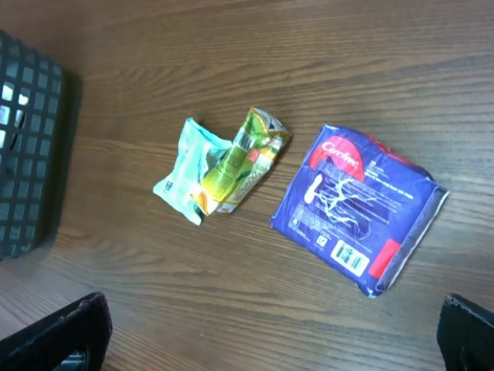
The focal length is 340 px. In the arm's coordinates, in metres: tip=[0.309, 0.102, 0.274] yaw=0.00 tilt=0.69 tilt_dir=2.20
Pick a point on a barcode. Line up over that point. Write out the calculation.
Barcode: pixel (345, 255)
Going straight down, the gripper lands at: (385, 252)
Gap right in the picture ≈ -0.036 m
Gap up in the picture ≈ -0.004 m
Picture right, in the arm's axes = (cos(yaw), sin(yaw)) = (cos(0.00), sin(0.00)) = (1.000, 0.000)
Picture up, in the arm's axes = (-sin(yaw), cos(yaw)) = (0.000, 1.000)
Move = gap right × picture right + gap up × picture up = -0.036 × (1.000, 0.000) + (-0.004) × (0.000, 1.000) = (-0.036, -0.004) m
Goal = tip + move = (0.309, 0.102) + (-0.036, -0.004) = (0.273, 0.098) m
Distance to move = √((-0.036)² + (-0.004)²) = 0.036 m
Already lined up (within 0.02 m)? 0.036 ≥ 0.02, so no
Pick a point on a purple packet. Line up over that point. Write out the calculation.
Purple packet: pixel (362, 202)
Going straight down, the gripper lands at: (385, 252)
Gap right in the picture ≈ -0.019 m
Gap up in the picture ≈ 0.044 m
Picture right, in the arm's axes = (cos(yaw), sin(yaw)) = (cos(0.00), sin(0.00)) = (1.000, 0.000)
Picture up, in the arm's axes = (-sin(yaw), cos(yaw)) = (0.000, 1.000)
Move = gap right × picture right + gap up × picture up = -0.019 × (1.000, 0.000) + 0.044 × (0.000, 1.000) = (-0.019, 0.044) m
Goal = tip + move = (0.309, 0.102) + (-0.019, 0.044) = (0.290, 0.146) m
Distance to move = √((-0.019)² + 0.044²) = 0.048 m
Already lined up (within 0.02 m)? 0.048 ≥ 0.02, so no
